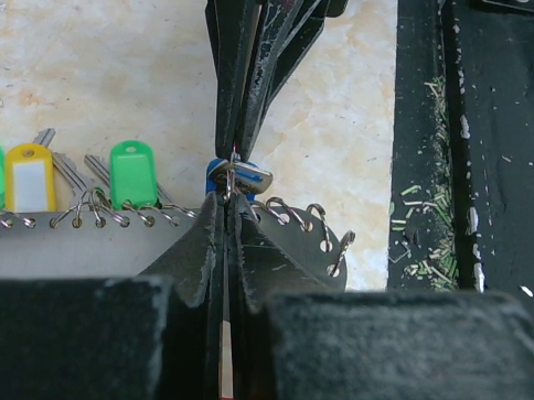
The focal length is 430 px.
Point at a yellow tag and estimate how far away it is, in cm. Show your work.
Location: (29, 161)
Edges: (6, 178), (53, 177)
Apparent size = sqrt((53 - 6)^2 + (178 - 177)^2) = 47 px
Actual size ≈ 2.2 cm
Distance = focal length * actual size / apparent size = 430 * 2.2 / 47 = 20.1 cm
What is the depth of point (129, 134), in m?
0.235
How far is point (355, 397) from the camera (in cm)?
2.9
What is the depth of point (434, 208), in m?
0.243
